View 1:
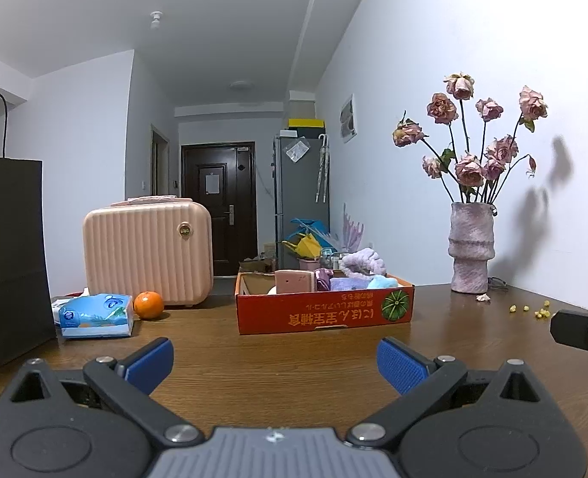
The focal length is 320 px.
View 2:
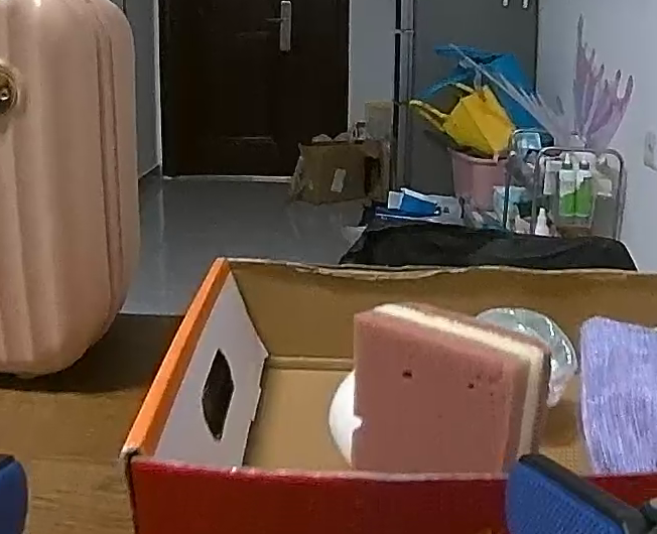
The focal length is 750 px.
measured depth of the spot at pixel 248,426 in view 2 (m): 0.4
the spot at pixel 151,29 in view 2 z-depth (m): 4.4
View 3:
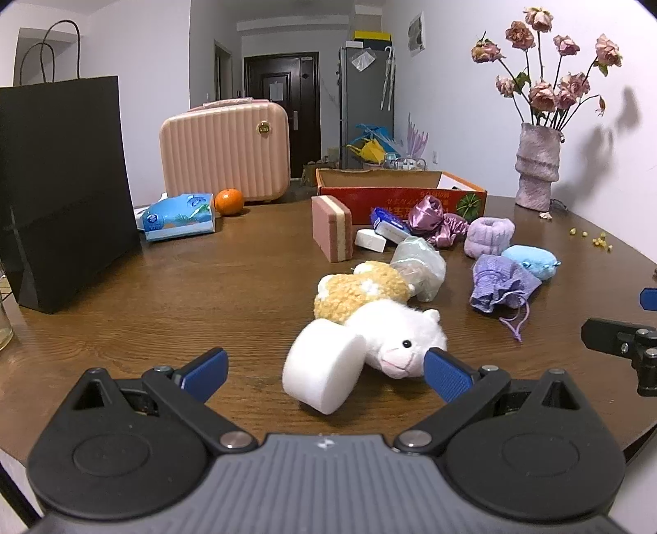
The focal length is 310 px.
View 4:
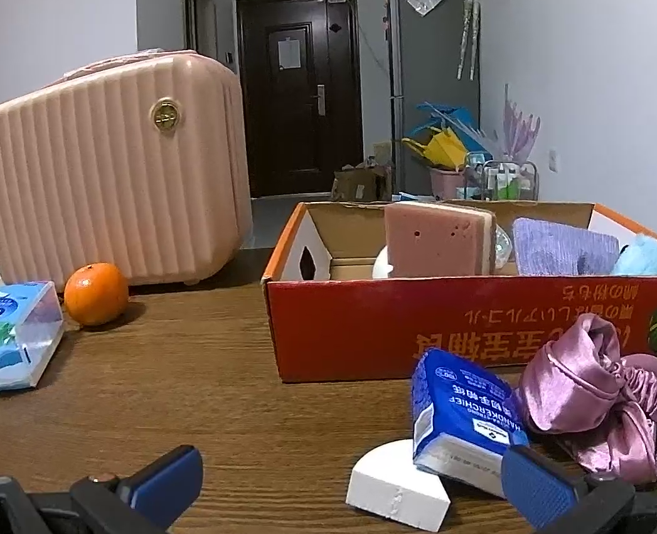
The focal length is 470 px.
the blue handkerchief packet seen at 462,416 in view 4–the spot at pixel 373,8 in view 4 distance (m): 4.7
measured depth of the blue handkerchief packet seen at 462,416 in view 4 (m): 0.2
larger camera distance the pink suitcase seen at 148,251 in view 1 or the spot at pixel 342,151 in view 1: spot at pixel 342,151 in view 1
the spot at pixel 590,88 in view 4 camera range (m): 1.3
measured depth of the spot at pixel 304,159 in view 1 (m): 3.3
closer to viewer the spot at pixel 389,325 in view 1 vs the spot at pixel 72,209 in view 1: spot at pixel 389,325 in view 1
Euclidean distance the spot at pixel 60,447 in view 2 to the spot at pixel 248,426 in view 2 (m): 0.1
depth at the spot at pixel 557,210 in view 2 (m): 1.9
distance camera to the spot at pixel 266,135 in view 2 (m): 4.7
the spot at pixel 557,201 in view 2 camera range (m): 1.9
